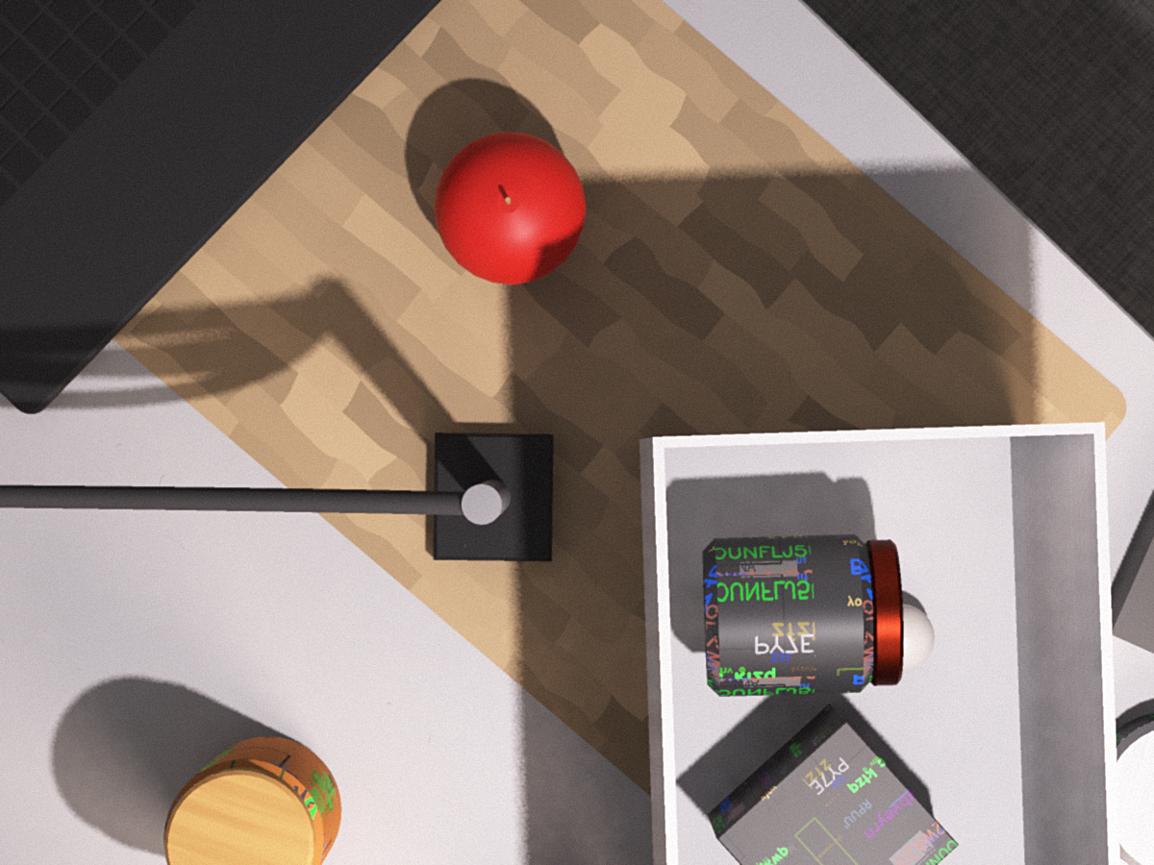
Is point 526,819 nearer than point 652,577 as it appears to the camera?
No

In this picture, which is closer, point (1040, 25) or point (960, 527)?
point (960, 527)

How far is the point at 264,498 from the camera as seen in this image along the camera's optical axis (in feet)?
3.862

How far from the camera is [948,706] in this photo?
134.9cm

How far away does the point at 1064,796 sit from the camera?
4.041ft

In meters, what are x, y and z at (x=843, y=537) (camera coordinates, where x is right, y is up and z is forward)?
(0.133, -0.052, 1.274)

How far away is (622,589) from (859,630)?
6.15 inches

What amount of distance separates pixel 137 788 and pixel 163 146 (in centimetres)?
33.8

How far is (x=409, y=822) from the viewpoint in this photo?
53.18 inches

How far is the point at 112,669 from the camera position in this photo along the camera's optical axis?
4.432 feet

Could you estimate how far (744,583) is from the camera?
4.103 feet

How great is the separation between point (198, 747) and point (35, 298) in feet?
0.824

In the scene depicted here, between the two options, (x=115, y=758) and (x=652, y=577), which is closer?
(x=652, y=577)

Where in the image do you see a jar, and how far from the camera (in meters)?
[802,615], 1.245 meters

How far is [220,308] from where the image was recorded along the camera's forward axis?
1352 mm

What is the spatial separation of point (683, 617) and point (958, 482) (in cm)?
16.1

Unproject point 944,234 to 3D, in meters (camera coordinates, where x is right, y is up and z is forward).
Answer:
(0.195, 0.105, 1.354)

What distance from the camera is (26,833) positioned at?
135.0 centimetres
